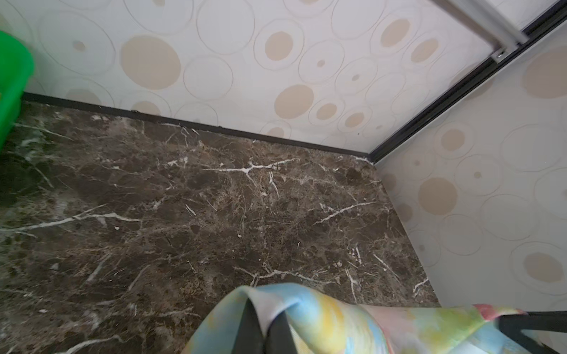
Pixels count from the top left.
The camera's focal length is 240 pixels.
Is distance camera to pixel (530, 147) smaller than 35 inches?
Yes.
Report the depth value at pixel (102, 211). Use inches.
14.0 inches.
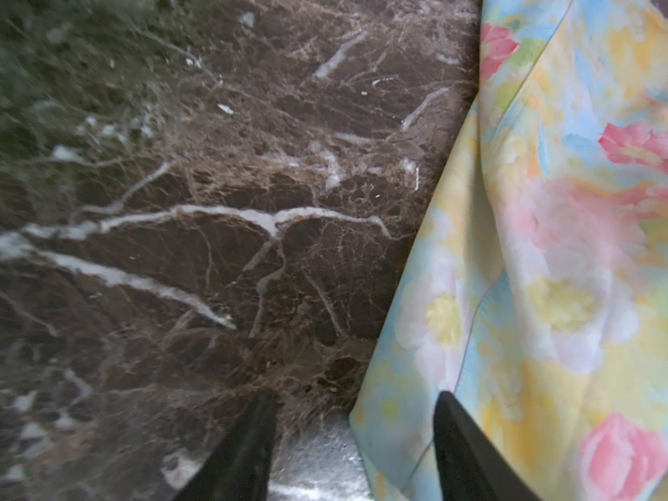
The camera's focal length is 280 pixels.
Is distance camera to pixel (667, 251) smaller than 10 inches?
Yes.
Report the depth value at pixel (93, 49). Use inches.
5.4 inches.
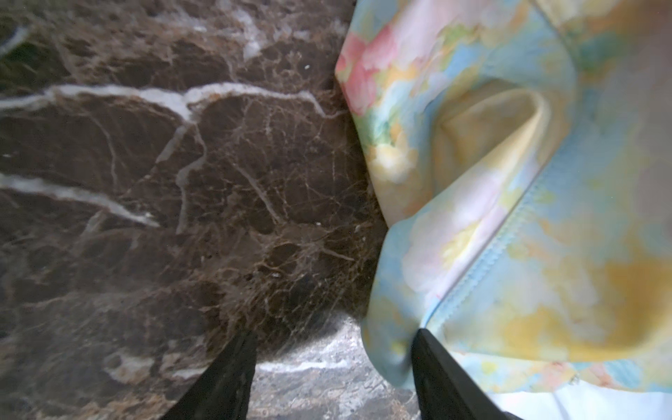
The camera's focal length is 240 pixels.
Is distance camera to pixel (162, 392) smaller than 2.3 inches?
No.
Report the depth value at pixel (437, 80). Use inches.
4.1 inches.
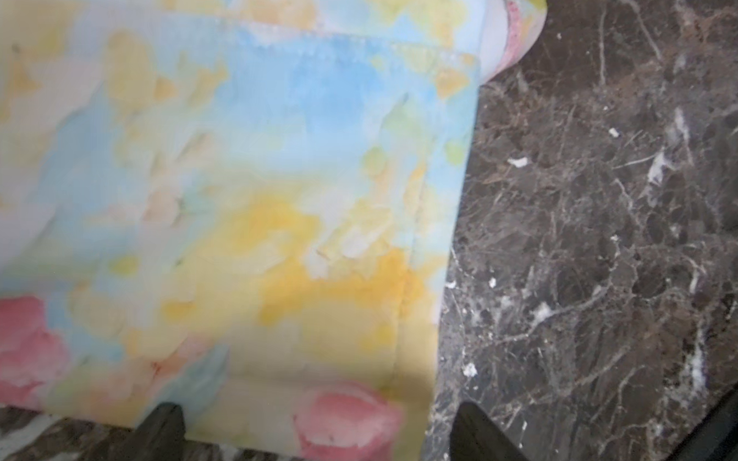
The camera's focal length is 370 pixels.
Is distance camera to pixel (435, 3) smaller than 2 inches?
No.
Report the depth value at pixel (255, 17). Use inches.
3.1 inches.
